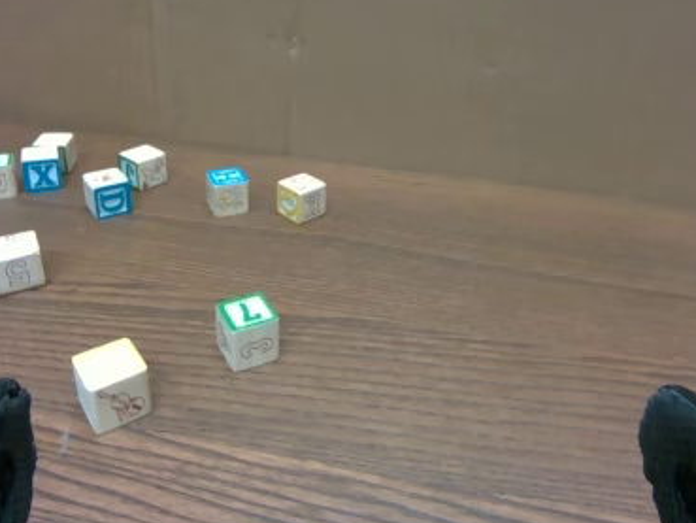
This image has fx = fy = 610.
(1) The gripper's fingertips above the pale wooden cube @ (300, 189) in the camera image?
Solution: No.
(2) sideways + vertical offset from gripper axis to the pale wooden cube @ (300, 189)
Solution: It's 45 millimeters left and 140 millimeters down.
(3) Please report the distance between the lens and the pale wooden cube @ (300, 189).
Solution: 509 millimeters from the camera.
